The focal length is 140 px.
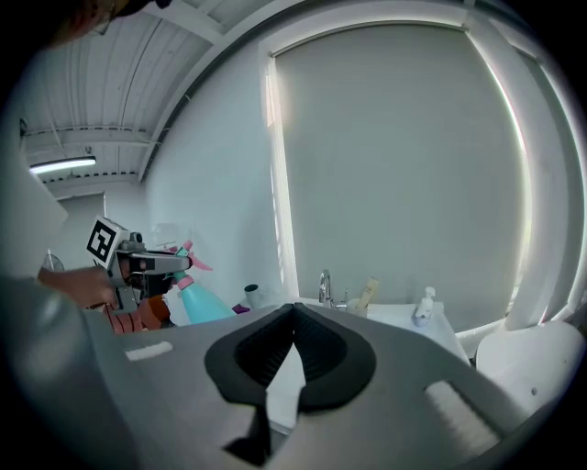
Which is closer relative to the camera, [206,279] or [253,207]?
[253,207]

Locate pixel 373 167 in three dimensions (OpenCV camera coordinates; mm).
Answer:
(367, -309, 547)

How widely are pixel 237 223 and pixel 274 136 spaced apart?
55.5cm

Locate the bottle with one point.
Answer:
[204, 302]

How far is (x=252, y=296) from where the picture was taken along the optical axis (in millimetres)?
668

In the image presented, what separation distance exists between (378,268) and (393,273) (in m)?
0.082

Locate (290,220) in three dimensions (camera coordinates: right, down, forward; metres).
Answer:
(-0.019, -0.080, 0.780)

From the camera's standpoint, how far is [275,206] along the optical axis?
2.245 ft

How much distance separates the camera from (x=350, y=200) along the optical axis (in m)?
0.619

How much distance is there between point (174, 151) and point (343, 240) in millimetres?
1962

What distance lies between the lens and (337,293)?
714 mm

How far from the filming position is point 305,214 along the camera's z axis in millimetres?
730

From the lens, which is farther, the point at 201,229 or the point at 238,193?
the point at 201,229

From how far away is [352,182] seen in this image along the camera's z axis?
601 millimetres

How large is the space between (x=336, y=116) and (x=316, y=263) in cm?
79.7

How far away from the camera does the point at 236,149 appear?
71.4 cm

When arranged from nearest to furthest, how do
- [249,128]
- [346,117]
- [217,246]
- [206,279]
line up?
[346,117]
[249,128]
[217,246]
[206,279]

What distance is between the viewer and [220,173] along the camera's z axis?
0.805m
